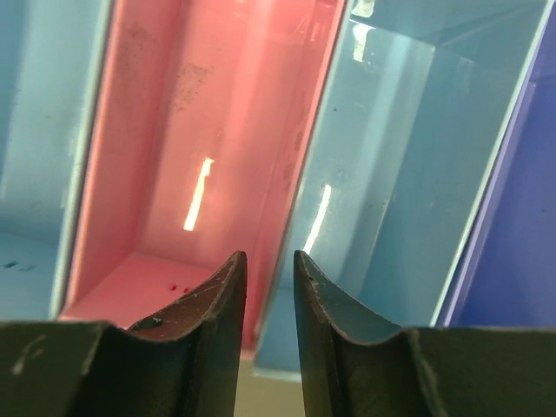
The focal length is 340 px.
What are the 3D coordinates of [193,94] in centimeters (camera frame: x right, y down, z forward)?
(-4.5, -6.2, 18.1)

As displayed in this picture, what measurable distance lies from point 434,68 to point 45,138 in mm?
217

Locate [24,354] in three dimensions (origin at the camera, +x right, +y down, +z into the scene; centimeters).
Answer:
(-2.4, 1.4, 3.2)

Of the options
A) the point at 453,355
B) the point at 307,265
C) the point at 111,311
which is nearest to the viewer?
the point at 453,355

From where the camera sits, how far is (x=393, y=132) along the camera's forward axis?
19.5cm

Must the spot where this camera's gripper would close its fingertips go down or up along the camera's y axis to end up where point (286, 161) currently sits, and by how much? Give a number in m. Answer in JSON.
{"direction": "up", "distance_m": 0.047}

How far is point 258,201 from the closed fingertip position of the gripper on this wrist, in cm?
5.2

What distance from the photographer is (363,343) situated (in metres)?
0.041

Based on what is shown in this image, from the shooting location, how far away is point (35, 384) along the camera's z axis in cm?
3.0

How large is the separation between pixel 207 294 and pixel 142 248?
11.2 cm

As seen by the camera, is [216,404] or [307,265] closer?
[216,404]

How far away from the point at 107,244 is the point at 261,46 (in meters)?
0.127

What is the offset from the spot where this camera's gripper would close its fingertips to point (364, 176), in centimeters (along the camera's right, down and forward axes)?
(5.3, -4.0, 4.5)

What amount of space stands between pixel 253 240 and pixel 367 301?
0.076 m

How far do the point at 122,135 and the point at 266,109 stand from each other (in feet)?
0.253

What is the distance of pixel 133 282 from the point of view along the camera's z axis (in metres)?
0.167

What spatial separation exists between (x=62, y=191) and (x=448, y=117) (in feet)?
0.688

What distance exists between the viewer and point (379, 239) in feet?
0.664

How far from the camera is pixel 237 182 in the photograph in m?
0.191

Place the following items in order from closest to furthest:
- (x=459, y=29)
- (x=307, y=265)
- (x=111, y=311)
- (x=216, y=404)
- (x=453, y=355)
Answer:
(x=453, y=355) → (x=216, y=404) → (x=307, y=265) → (x=111, y=311) → (x=459, y=29)

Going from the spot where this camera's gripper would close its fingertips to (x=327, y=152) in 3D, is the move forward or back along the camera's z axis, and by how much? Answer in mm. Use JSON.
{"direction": "forward", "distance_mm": 42}

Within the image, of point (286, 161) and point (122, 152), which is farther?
point (286, 161)

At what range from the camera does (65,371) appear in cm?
3.1

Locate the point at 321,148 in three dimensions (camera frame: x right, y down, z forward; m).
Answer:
(0.024, -0.035, 0.190)

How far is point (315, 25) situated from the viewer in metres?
0.174

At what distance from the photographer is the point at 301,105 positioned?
0.178 meters

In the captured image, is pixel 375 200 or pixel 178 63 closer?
pixel 178 63
